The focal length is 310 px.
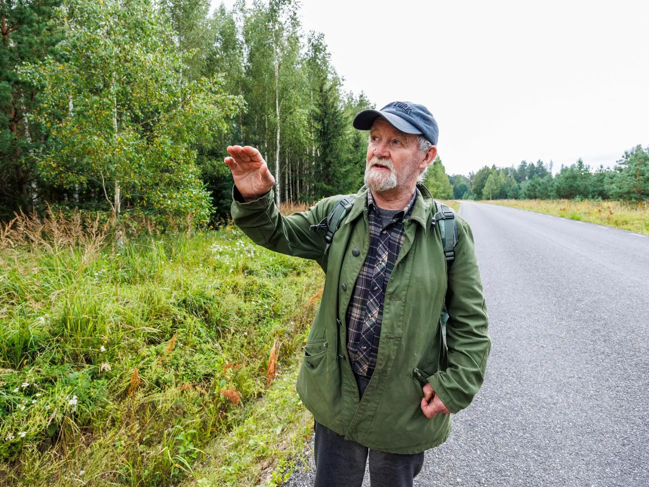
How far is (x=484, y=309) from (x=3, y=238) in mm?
5361

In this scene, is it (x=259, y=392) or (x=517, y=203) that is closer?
(x=259, y=392)

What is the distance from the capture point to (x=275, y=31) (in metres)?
15.8

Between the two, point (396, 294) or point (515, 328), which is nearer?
point (396, 294)

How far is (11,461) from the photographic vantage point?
2.24 meters

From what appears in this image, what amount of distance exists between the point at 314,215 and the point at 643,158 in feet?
128

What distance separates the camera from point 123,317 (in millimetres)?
3328

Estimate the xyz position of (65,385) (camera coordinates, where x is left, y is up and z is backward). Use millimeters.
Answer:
(2192, -1199, -2645)

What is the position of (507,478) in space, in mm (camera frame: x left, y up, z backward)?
(-1190, -1527, -2012)

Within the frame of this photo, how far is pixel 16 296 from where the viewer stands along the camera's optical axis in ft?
11.0

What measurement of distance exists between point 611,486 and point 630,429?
2.42 ft

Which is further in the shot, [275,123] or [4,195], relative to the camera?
[275,123]

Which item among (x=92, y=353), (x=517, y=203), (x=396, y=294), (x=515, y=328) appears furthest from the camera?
(x=517, y=203)

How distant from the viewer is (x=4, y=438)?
2.25 meters

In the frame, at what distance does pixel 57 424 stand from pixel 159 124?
254 inches

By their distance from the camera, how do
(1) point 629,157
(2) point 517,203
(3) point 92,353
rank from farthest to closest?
(2) point 517,203 > (1) point 629,157 > (3) point 92,353

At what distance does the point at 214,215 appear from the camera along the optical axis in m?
15.9

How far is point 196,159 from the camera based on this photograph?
1574cm

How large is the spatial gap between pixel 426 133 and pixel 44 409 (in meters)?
3.35

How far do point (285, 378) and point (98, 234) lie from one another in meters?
5.56

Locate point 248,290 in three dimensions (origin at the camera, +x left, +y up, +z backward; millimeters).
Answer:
(1118, -697, -4577)

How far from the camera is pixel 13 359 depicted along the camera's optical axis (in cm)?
271

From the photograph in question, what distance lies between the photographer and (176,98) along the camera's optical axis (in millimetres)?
7331
